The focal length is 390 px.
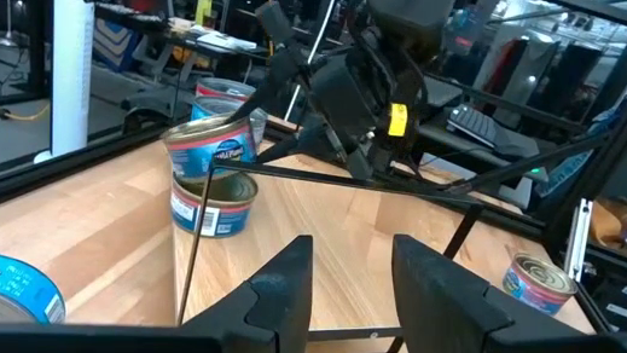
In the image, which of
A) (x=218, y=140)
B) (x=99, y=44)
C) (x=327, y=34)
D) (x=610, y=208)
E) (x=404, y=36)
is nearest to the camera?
(x=404, y=36)

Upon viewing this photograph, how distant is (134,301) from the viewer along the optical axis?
0.339 m

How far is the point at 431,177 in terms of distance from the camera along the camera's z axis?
0.903 meters

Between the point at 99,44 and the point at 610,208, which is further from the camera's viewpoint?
the point at 99,44

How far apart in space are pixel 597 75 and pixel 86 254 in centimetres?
401.8

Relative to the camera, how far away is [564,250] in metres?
0.723

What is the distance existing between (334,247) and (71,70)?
6.401 ft

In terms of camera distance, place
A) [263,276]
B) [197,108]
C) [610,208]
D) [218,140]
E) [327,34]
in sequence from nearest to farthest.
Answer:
1. [263,276]
2. [218,140]
3. [197,108]
4. [327,34]
5. [610,208]

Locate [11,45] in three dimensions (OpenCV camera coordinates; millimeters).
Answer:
(-2602, -1128, 3371)

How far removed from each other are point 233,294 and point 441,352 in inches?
1.61

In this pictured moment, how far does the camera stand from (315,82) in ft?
1.052

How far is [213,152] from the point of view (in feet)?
1.153

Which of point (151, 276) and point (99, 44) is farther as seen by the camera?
point (99, 44)

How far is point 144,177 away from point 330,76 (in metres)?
0.338

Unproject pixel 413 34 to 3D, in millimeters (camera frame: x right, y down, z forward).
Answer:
(75, -105, 295)

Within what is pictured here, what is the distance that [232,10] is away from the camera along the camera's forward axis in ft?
10.153

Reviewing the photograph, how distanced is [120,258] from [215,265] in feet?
0.359

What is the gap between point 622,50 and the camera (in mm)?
3176

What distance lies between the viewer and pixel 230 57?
2160 mm

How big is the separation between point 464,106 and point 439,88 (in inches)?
7.69

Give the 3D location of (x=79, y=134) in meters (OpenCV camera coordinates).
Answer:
(-1.208, -0.214, 2.009)

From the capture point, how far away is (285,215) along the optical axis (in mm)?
466

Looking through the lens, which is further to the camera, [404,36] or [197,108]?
[197,108]
